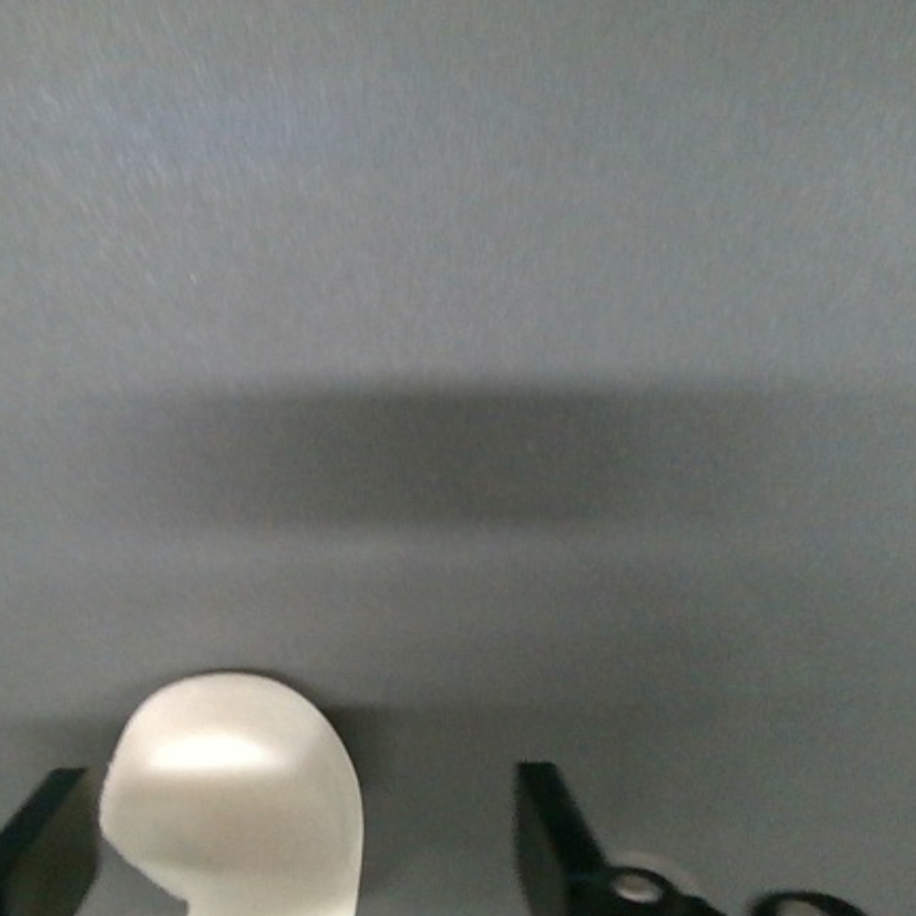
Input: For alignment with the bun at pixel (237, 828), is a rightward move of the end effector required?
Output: No.
